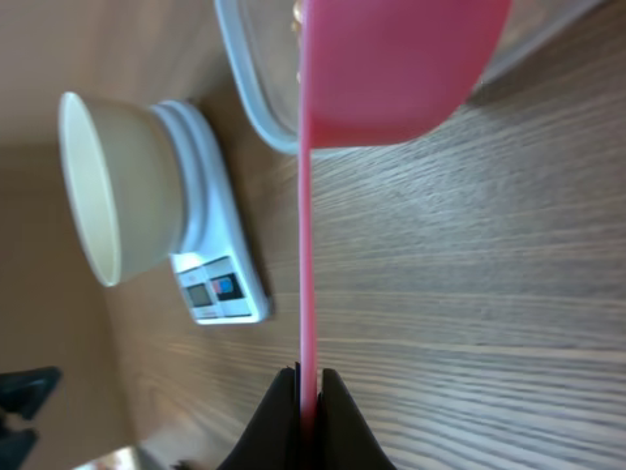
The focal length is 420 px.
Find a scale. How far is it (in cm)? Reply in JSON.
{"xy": [214, 268], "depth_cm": 38.5}
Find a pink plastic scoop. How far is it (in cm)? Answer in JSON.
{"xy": [397, 52], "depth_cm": 10.2}
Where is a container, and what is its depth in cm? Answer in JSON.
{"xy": [254, 20], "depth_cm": 18.9}
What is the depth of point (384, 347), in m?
0.258
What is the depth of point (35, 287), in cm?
99.9
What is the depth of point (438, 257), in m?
0.213
